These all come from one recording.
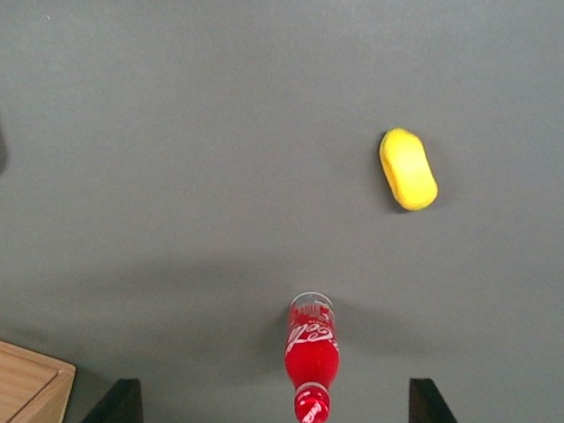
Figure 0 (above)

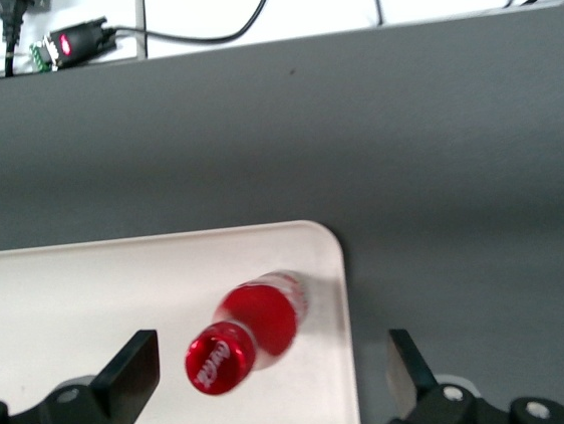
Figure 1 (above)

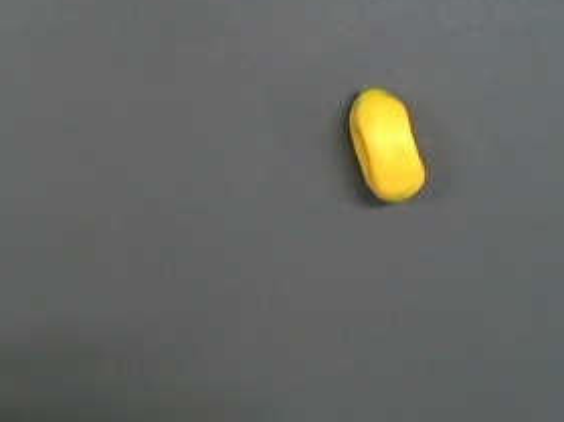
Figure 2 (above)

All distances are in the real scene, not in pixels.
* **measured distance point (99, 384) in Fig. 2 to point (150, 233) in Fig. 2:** 13 cm
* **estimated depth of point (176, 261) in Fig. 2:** 62 cm
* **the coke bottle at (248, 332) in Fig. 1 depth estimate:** 18 cm
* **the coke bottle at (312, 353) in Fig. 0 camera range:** 41 cm
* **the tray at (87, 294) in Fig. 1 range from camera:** 36 cm
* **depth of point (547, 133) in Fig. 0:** 48 cm
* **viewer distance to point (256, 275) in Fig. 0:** 52 cm
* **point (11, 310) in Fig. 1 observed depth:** 37 cm
